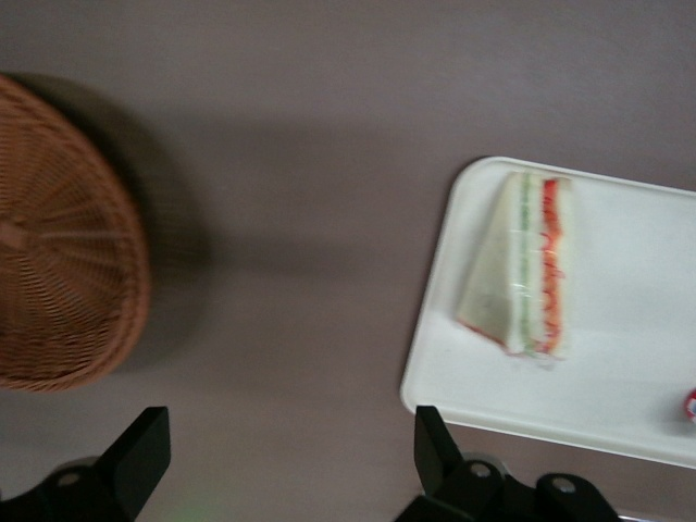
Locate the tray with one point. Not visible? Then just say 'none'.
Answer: [631, 360]
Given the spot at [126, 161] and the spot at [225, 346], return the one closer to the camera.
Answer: the spot at [126, 161]
